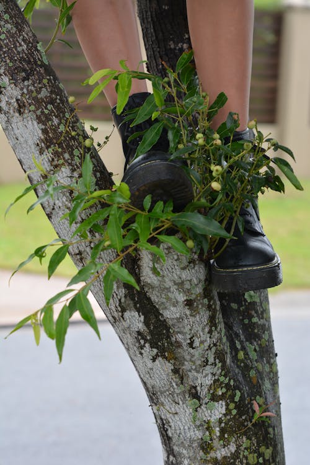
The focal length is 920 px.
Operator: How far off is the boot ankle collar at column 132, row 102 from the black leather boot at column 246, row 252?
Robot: 1.0 ft
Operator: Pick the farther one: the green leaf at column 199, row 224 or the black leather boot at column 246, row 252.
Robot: the black leather boot
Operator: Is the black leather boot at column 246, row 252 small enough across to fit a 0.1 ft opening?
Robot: no
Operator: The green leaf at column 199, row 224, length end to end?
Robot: 0.3 ft
